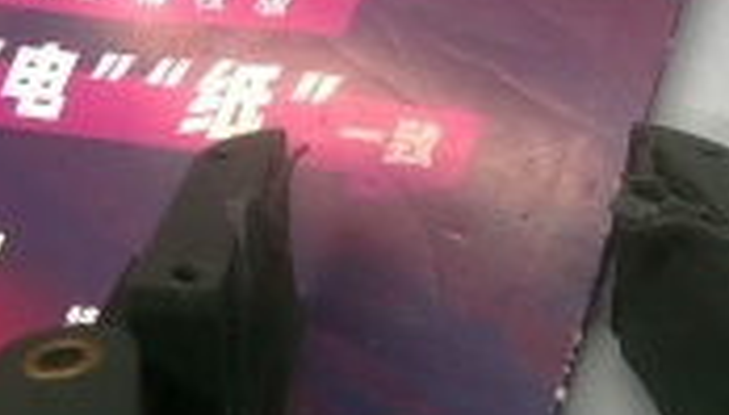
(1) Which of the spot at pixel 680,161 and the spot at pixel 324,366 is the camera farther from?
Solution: spot at pixel 324,366
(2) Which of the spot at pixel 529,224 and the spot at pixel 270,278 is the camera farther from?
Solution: spot at pixel 529,224
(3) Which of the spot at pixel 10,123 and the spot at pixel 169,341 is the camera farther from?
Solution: spot at pixel 10,123
